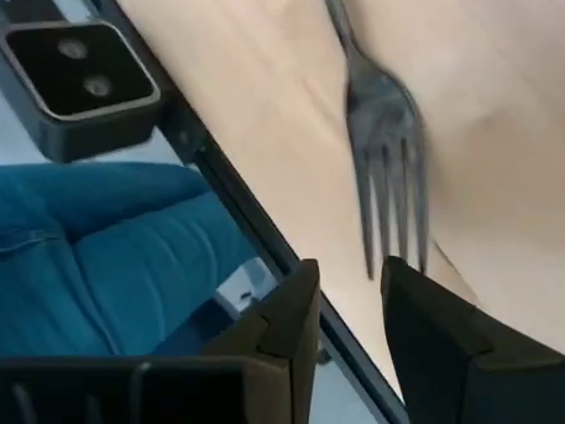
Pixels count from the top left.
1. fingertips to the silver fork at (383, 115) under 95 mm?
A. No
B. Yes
B
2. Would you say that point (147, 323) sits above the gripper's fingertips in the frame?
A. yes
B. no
B
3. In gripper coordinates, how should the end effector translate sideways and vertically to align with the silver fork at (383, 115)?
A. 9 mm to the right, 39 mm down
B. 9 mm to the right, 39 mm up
B
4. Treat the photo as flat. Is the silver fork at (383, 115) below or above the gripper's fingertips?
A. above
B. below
A
